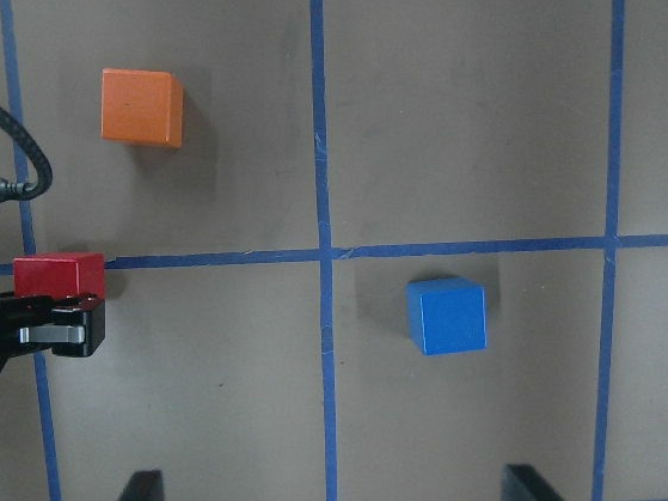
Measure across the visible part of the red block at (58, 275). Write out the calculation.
Actual size ≈ 6.5 cm
Edge pixels: (14, 275), (104, 275)
Size in the image = 104 − 14 = 90 px
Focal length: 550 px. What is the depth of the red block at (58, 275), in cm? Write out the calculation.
Depth = focal length × actual size ÷ size in the image = 550 × 6.5 ÷ 90 = 39.7 cm
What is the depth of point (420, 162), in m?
0.450
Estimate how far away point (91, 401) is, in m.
0.480
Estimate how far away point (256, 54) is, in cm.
43.8
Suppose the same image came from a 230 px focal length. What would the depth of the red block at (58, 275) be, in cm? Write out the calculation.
Depth = focal length × actual size ÷ size in the image = 230 × 6.5 ÷ 90 = 16.6 cm
